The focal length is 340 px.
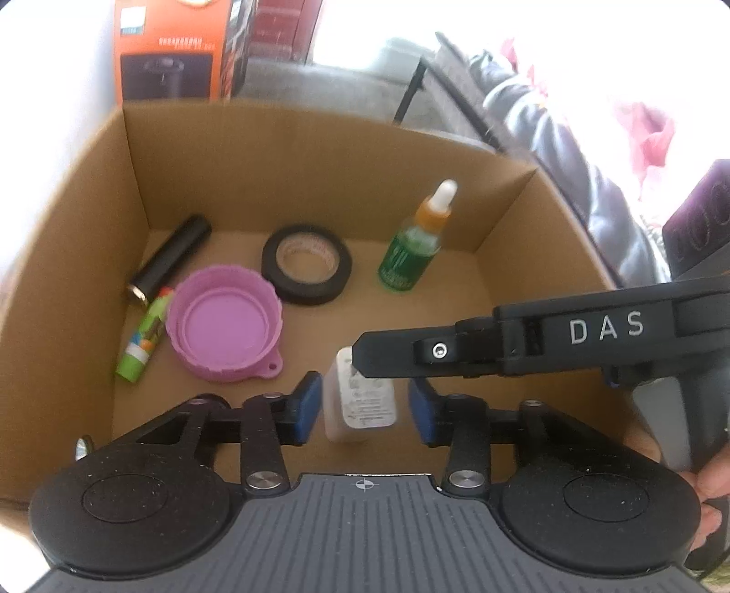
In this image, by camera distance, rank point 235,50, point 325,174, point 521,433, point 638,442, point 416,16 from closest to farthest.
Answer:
point 521,433 < point 638,442 < point 325,174 < point 235,50 < point 416,16

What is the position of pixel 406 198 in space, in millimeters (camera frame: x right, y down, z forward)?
(30, -77, 247)

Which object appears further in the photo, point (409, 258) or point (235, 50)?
point (235, 50)

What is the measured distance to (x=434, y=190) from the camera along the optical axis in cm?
24.3

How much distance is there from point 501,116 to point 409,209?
52.0 centimetres

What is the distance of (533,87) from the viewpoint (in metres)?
0.622

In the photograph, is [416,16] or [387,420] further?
[416,16]

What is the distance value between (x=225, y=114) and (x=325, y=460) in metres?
0.209

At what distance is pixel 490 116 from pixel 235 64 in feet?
3.113

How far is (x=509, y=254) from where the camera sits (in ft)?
0.878

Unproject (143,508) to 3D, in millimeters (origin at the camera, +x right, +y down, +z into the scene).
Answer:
(-41, 38, 45)

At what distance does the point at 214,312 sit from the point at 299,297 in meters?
0.057

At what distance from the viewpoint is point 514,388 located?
247 millimetres

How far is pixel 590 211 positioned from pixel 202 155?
506mm

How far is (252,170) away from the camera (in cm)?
20.3

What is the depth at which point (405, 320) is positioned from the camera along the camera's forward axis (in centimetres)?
25.2

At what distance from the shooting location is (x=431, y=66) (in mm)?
990

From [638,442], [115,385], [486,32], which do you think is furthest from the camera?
[486,32]

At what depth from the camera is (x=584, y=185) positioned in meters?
0.450

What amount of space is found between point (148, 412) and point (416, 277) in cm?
20.1

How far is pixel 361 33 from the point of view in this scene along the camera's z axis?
1400mm

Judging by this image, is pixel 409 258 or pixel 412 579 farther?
pixel 409 258

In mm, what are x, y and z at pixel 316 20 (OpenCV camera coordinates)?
(-252, -1415, 1283)
